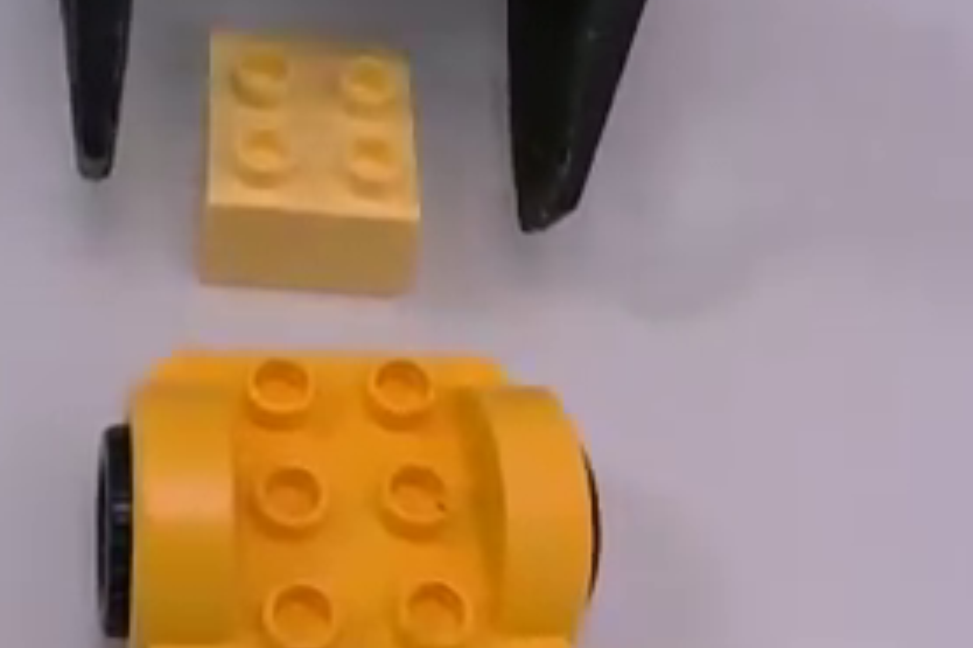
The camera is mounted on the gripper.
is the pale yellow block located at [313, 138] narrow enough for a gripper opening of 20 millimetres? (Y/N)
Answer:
N
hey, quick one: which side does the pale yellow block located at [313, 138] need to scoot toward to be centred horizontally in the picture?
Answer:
Right
